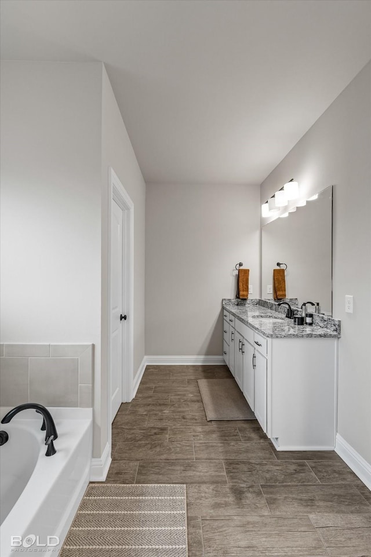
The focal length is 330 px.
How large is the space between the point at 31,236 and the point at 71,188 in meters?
0.39

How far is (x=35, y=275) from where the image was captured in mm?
2070

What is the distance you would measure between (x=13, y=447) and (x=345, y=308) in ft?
7.45

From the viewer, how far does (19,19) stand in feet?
5.74

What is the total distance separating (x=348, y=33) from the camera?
1.84m

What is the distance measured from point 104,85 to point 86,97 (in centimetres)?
17

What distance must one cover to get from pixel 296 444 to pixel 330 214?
69.1 inches

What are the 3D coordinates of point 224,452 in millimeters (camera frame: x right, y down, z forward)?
(286, 1271, 2424)

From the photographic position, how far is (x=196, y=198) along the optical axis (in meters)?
4.76

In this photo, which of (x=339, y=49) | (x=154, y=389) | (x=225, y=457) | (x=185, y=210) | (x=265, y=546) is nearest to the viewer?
(x=265, y=546)

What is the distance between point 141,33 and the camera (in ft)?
6.07

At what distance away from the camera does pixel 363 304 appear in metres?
2.12

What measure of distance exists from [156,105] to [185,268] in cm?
246

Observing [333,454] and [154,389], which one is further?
[154,389]

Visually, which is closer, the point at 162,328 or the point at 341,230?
the point at 341,230

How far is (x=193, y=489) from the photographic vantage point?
1988 mm

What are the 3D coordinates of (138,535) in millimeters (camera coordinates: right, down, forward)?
(-229, 1260, 1627)

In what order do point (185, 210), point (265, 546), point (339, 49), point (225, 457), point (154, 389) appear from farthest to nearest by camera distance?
1. point (185, 210)
2. point (154, 389)
3. point (225, 457)
4. point (339, 49)
5. point (265, 546)

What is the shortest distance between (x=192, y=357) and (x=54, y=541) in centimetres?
342

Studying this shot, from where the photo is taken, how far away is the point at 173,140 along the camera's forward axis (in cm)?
331

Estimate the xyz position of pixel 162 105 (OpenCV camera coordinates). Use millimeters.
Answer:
(-183, -1383, 2646)

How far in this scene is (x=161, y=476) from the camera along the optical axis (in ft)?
7.00

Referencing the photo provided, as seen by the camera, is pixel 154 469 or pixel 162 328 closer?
pixel 154 469
